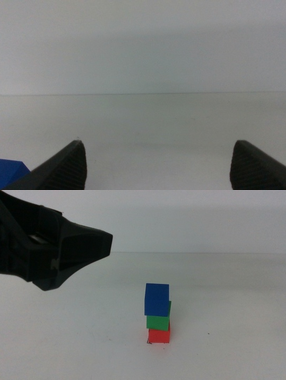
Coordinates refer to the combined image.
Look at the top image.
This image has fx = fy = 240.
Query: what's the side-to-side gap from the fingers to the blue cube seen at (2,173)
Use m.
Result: Left 0.196 m.
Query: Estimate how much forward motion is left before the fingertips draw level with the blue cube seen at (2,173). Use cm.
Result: Approximately 16.1 cm.
